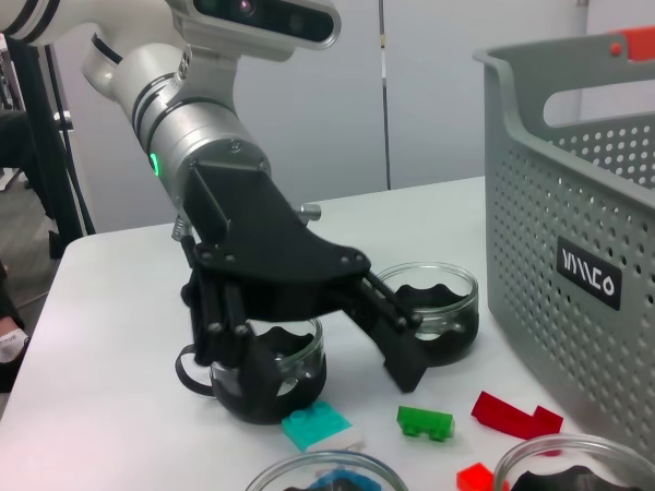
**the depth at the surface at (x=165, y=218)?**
88.7 centimetres

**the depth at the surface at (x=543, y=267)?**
38.5 centimetres

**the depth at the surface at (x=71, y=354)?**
50.9 centimetres

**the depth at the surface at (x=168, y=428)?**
41.8 centimetres

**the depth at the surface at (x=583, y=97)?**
86.8 centimetres

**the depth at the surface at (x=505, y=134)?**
38.7 centimetres

